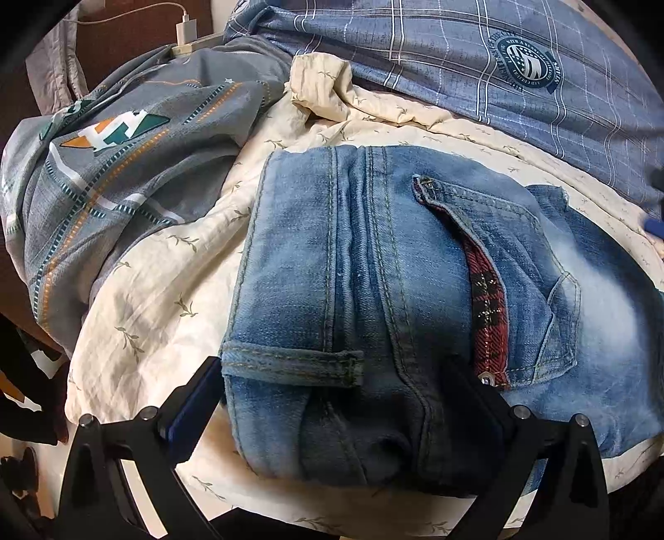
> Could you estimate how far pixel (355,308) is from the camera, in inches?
3.7 inches.
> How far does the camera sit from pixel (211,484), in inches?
3.6 inches.
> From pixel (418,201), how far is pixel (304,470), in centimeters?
12.7 centimeters.
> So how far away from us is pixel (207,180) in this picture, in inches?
7.1 inches.
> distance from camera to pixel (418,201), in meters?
0.115 meters.
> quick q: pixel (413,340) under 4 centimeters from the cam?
No.
